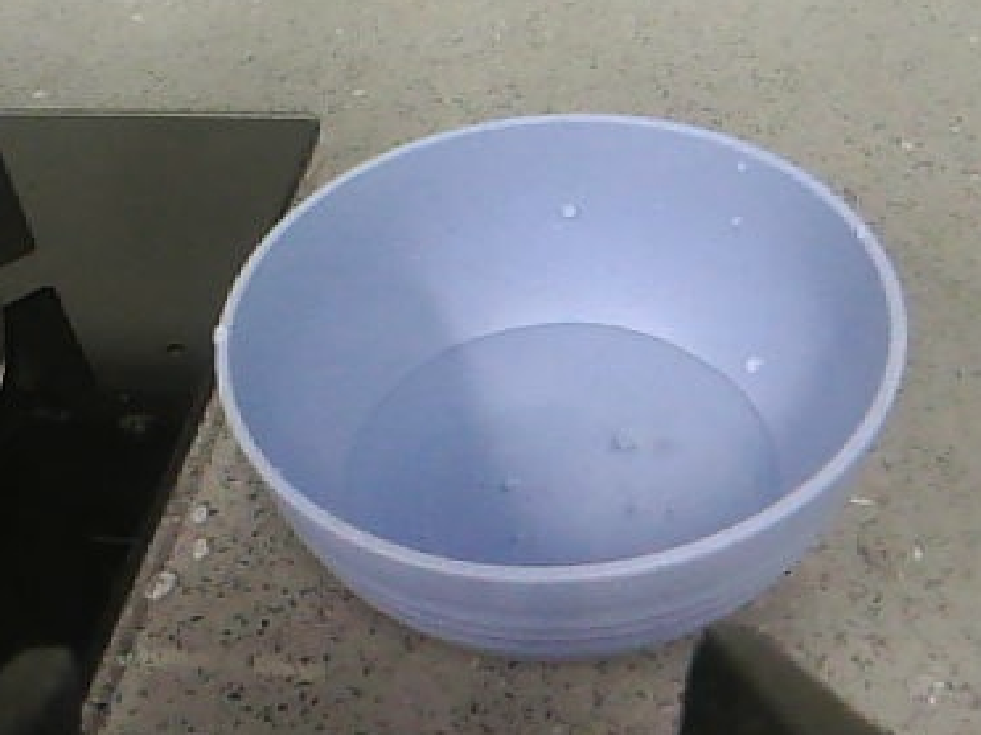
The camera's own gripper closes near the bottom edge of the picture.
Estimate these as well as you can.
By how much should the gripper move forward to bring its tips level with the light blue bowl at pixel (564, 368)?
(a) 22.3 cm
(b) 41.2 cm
(a)
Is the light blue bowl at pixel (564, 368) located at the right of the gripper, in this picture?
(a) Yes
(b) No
(a)
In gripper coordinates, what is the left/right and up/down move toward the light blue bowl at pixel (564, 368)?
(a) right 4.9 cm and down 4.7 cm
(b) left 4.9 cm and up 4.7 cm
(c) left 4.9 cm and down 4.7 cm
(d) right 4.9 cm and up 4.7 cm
(a)
